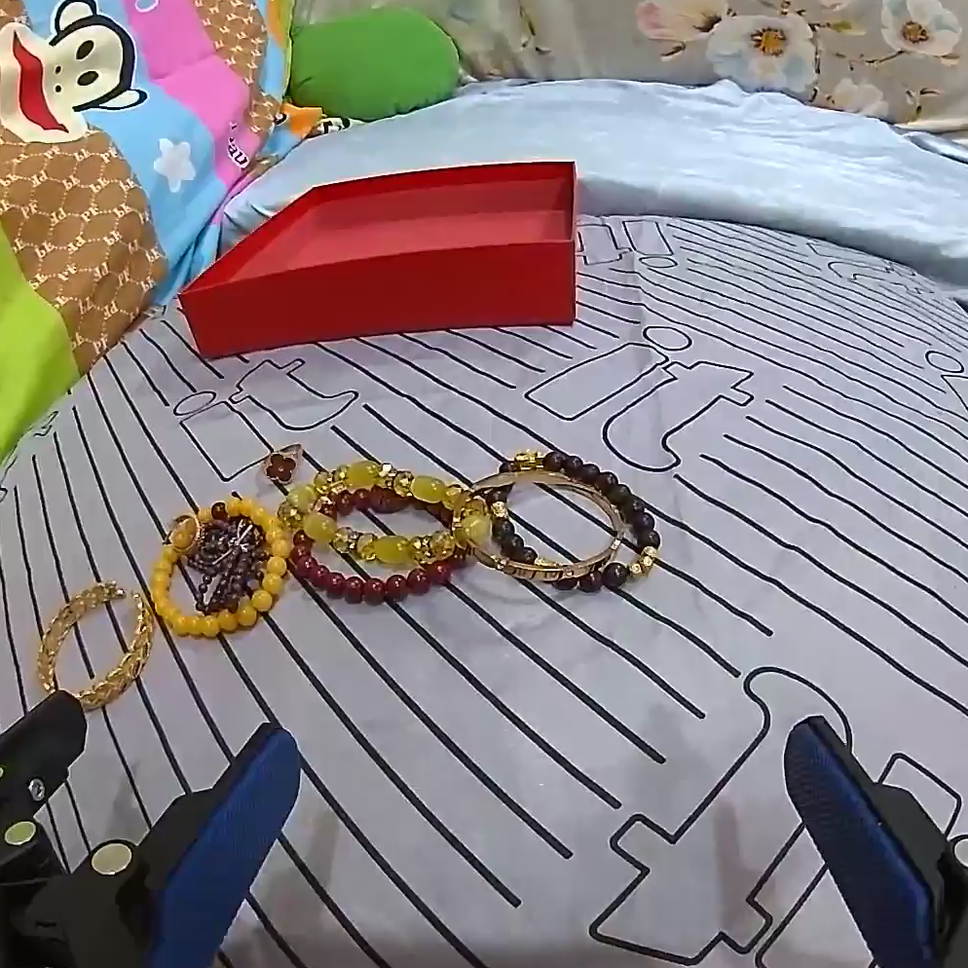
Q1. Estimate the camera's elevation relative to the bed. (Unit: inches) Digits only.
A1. 6.1

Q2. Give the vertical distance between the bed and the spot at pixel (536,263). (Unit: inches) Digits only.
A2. 1.5

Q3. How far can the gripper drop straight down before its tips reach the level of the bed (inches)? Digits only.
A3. 1.3

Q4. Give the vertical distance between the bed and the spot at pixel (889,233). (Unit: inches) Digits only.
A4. 0.7

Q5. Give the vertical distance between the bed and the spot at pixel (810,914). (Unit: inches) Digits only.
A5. 0.0

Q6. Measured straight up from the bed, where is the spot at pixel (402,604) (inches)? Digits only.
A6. 0.0

